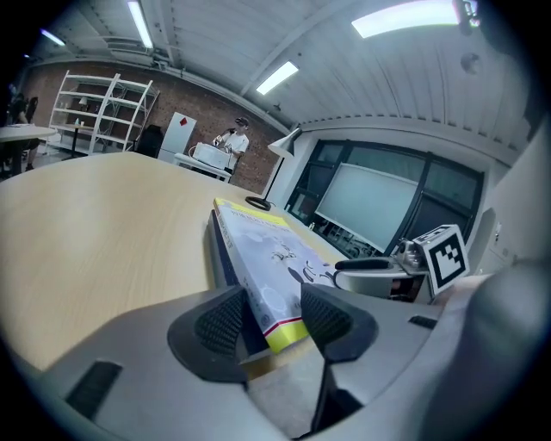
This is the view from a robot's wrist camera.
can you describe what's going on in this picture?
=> a gripper is reaching over a light wooden table in a big room with brick walls and bright ceiling lights. there's a lamp on the table, and people and white shelves are in the background. large dark-framed windows are off to the right.
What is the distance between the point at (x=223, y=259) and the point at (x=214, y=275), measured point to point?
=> 3 cm or so.
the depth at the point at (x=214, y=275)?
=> Somewhere near 16 cm.
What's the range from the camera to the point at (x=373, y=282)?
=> The camera is 12 cm from the point at (x=373, y=282).
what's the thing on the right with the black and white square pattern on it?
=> it's a cube with a black and white marker printed on it.
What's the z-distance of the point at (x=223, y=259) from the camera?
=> The depth is 15 cm.
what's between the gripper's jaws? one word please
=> book
